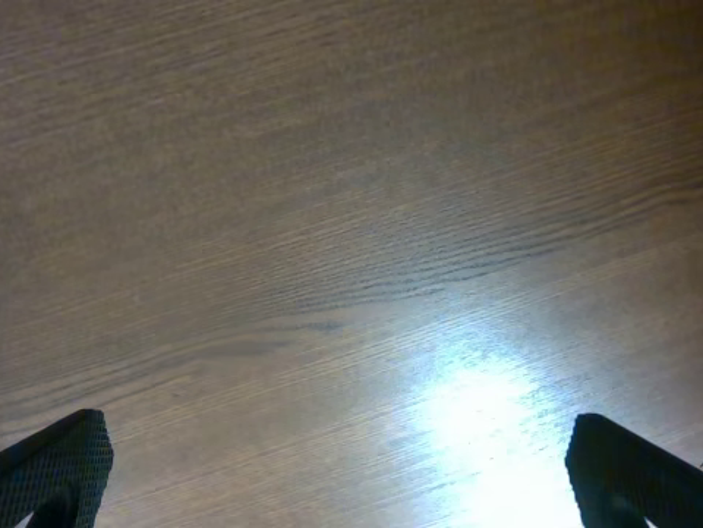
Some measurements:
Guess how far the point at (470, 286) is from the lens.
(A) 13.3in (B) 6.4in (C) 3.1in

(A)

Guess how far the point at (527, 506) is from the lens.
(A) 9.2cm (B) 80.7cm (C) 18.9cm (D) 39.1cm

(D)

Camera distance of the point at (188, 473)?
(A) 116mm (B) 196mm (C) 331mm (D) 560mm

(C)

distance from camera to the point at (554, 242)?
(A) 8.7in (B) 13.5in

(B)

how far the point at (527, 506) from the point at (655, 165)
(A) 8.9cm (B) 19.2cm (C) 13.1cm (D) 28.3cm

(D)

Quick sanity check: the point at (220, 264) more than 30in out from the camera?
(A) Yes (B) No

(B)

